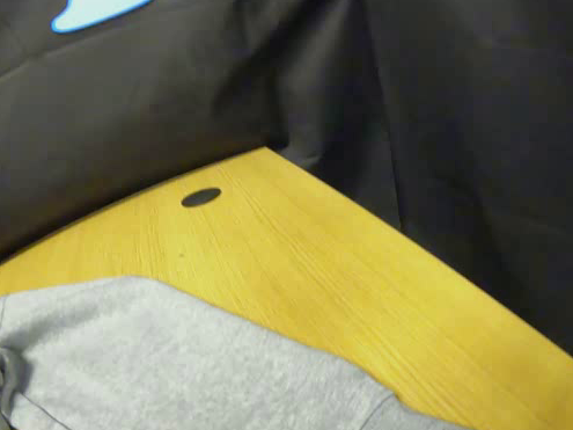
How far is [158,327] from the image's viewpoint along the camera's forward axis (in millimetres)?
263

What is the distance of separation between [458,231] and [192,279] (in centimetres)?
55.8

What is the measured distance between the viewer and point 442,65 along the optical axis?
1.866ft

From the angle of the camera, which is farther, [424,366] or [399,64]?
[399,64]

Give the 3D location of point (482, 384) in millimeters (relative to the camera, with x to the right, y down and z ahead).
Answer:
(106, 103, 164)

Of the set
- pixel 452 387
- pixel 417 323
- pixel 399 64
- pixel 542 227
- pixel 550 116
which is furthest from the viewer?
pixel 399 64

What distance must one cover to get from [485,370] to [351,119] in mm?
660

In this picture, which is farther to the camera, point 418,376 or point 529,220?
point 529,220

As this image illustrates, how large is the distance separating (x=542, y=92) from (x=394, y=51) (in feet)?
0.99

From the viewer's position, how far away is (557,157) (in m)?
0.45

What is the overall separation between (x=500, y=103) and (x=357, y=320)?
493 mm

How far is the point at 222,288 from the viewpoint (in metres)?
0.29

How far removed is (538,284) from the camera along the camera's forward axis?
1.792 feet

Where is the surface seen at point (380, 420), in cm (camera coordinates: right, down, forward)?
(4.5, 11.8, 15.9)

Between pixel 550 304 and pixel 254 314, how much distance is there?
581 mm

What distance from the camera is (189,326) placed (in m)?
0.26

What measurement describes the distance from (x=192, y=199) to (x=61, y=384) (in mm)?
313

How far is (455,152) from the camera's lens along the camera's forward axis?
0.62 meters

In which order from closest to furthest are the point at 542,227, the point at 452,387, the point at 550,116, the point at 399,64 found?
the point at 452,387 < the point at 550,116 < the point at 542,227 < the point at 399,64

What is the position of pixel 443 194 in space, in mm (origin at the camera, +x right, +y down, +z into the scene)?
(302, -55, 681)

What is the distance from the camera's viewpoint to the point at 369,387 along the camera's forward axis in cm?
17.8

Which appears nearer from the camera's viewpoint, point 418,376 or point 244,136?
point 418,376

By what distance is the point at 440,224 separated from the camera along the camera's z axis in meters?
0.71
